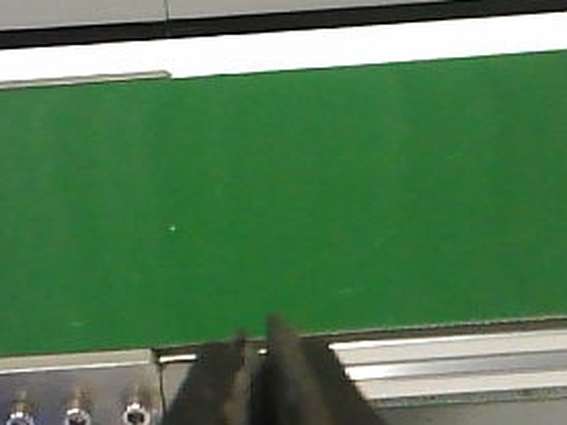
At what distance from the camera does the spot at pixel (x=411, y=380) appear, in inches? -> Roughly 10.6 inches
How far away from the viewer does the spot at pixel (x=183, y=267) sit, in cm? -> Roughly 28.9 centimeters
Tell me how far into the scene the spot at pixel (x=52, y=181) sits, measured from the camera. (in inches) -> Roughly 13.0 inches
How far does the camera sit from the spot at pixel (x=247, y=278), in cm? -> Roughly 28.4 centimeters
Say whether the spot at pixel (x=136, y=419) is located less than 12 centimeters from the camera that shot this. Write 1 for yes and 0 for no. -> 0
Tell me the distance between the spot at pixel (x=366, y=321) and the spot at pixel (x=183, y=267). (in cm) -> Roughly 5.7 centimeters
